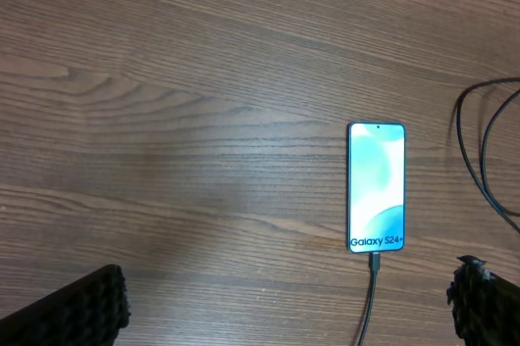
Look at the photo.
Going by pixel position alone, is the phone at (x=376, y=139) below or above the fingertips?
above
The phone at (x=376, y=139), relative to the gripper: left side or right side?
right
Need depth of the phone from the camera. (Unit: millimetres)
387 millimetres
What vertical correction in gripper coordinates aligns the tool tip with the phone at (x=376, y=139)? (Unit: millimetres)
down: 65 millimetres
